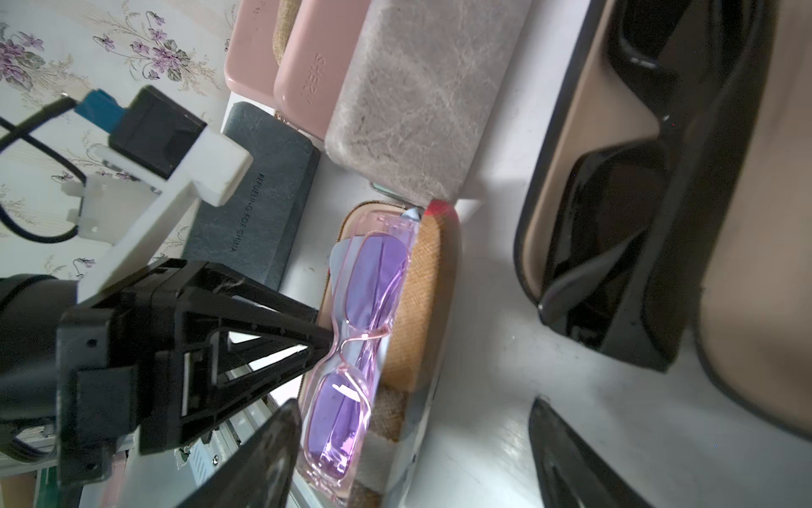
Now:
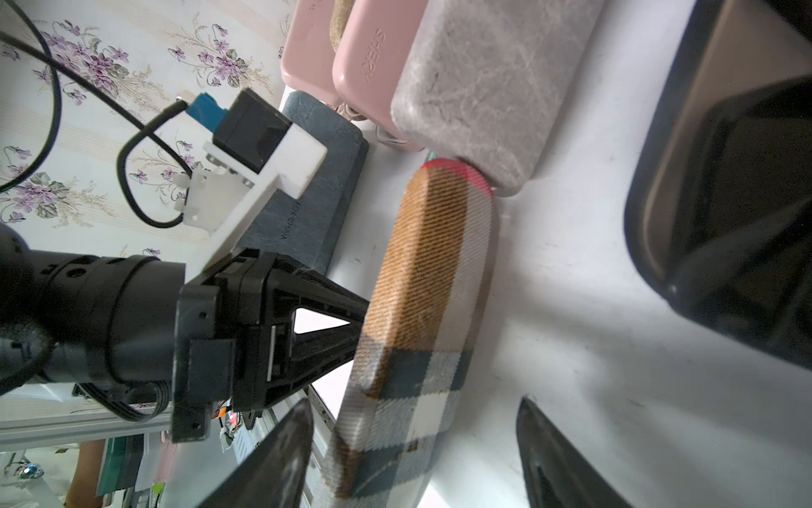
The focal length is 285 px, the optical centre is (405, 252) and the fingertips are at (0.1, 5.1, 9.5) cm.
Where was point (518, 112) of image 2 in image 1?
[441, 146]
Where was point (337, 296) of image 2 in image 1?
[268, 314]
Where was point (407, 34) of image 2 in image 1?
[346, 59]
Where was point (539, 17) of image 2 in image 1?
[456, 64]
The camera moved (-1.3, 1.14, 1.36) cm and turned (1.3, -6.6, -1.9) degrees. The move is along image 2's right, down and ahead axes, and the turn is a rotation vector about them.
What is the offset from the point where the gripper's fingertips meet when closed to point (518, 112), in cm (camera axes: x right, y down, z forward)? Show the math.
In image 1: (441, 146)
Lens distortion: small
Without the rotation = (441, 146) rotated by (-1.3, 6.6, 1.9) degrees = (478, 153)
Shift in y = 153 − 112 = 41 px
Pixels from centre = 153 − 252 = -99 px
Depth = (focal length × move down − pixels from centre × move ahead) ÷ shift = (285 × 1.14 − (-99) × 1.36) ÷ 41 = (324.9 − (-134.64)) ÷ 41 = 459.54 ÷ 41 = 11.2 cm
Right of the camera ≈ 4.4 cm
Down from the camera ≈ -5.1 cm
Offset = (right, down, depth) − fingertips = (4.4, -5.1, 11.2) − (0.1, 5.1, 9.5) = (4.3, -10.2, 1.7) cm
Would closing now pinch that exact spot? no
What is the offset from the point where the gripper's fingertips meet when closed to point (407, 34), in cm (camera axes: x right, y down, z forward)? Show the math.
In image 1: (346, 59)
Lens distortion: small
Without the rotation = (346, 59) rotated by (-1.3, 6.6, 1.9) degrees = (386, 70)
Shift in y = 70 − 34 = 36 px
Pixels from centre = 70 − 252 = -182 px
Depth = (focal length × move down − pixels from centre × move ahead) ÷ shift = (285 × 1.14 − (-182) × 1.36) ÷ 36 = (324.9 − (-247.52)) ÷ 36 = 572.42 ÷ 36 = 15.9 cm
Right of the camera ≈ 0.1 cm
Down from the camera ≈ -11.4 cm
Offset = (right, down, depth) − fingertips = (0.1, -11.4, 15.9) − (0.1, 5.1, 9.5) = (0.0, -16.5, 6.4) cm
Would closing now pinch that exact spot? no
